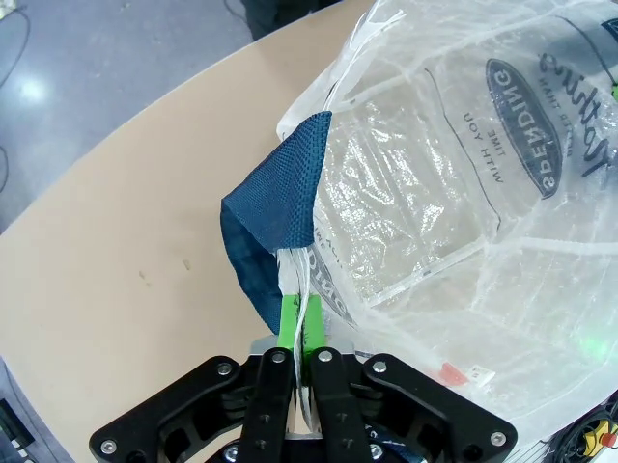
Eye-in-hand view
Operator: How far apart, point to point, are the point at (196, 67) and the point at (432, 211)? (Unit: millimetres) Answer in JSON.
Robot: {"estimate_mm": 1269}
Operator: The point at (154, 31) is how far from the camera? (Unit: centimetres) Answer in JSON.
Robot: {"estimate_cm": 125.5}
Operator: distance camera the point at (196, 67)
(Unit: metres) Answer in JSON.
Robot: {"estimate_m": 1.274}
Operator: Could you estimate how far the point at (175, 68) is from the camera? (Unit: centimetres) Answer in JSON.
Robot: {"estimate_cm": 126.8}
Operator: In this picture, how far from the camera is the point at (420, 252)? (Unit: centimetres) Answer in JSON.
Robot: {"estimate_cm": 38.1}
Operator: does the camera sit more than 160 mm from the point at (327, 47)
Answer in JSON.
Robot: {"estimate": true}
